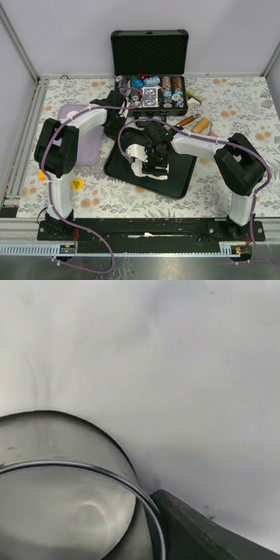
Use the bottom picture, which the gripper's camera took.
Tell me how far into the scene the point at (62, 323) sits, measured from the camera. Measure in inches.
4.9 in

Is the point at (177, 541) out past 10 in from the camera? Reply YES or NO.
NO

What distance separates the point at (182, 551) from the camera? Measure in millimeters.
94 mm

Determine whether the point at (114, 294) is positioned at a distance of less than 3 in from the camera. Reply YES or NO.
NO

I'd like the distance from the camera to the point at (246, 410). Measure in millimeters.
141 mm

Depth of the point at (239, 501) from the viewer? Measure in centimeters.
15.3 cm

